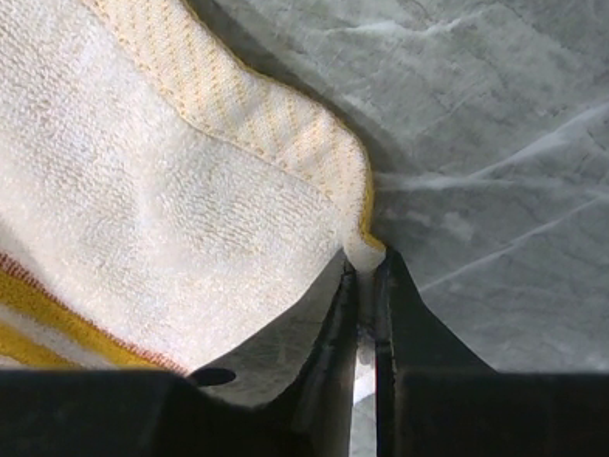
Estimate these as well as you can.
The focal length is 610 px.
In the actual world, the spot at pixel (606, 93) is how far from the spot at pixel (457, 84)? about 3 cm
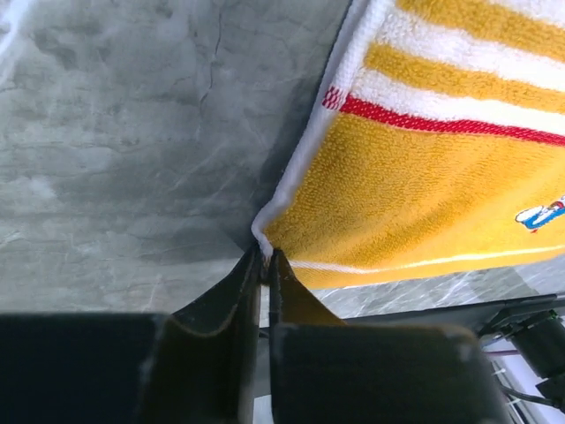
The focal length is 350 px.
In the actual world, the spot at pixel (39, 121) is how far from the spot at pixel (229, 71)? about 5 cm
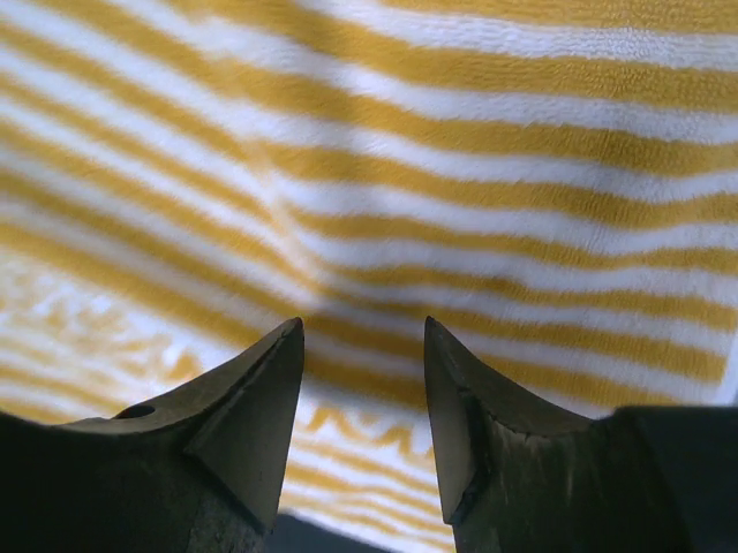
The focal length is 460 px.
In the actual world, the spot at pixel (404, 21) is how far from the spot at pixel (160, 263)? about 11 cm
